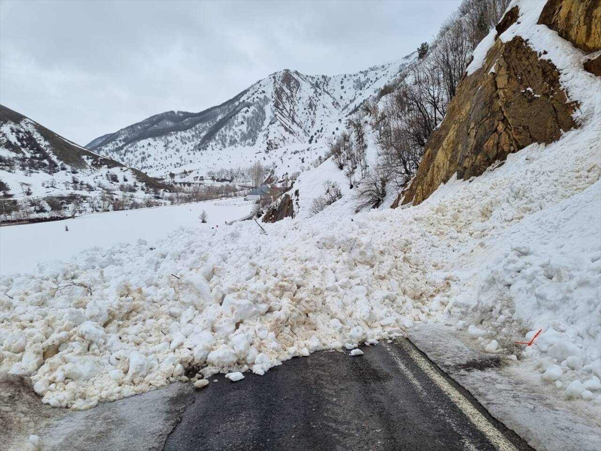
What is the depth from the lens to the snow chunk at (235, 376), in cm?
408.6
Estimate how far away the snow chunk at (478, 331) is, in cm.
470.7
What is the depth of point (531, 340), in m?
4.02
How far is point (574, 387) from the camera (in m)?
3.15
